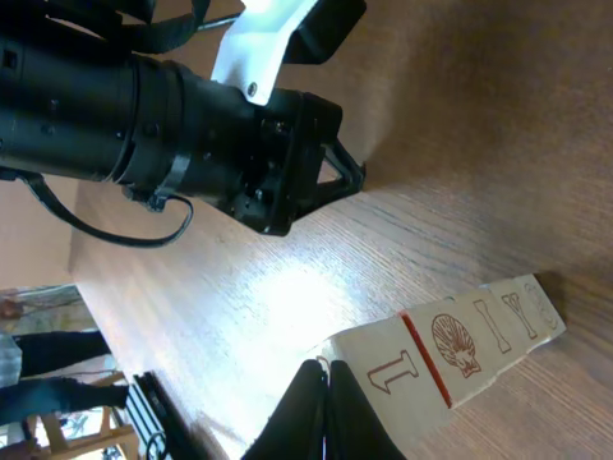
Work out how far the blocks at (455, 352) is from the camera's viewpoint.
13.0 cm
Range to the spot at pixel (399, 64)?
25.7 cm
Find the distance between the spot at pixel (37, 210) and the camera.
70.6 cm
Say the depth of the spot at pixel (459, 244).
23.2 cm
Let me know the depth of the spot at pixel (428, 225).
24.5 cm
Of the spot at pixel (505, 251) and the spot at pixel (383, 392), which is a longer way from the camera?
The spot at pixel (505, 251)
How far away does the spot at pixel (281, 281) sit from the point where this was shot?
34.2 cm
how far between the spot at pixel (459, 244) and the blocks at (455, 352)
11.3 cm
